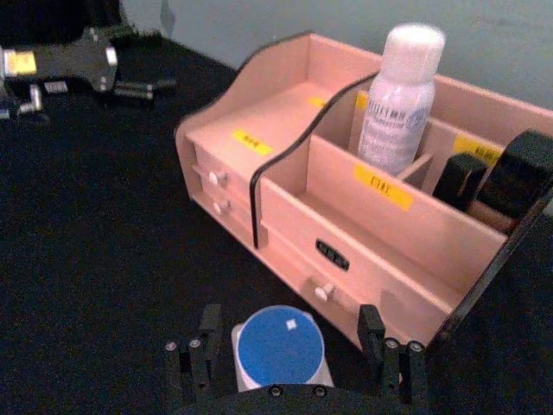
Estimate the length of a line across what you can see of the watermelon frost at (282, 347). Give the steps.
Physical size ≈ 5.6 cm
Edges: (232, 350), (324, 345)
Size in pixels = √((324 − 232)² + (350 − 345)²) = 92 px
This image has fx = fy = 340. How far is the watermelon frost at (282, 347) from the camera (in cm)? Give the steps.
Depth = focal length × physical size ÷ size in pixels = 340 × 5.6 ÷ 92 = 20.7 cm
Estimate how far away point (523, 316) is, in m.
0.278
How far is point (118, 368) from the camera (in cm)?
25.0
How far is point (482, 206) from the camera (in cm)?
22.2
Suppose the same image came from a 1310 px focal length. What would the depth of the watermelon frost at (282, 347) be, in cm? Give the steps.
Depth = focal length × physical size ÷ size in pixels = 1310 × 5.6 ÷ 92 = 79.7 cm
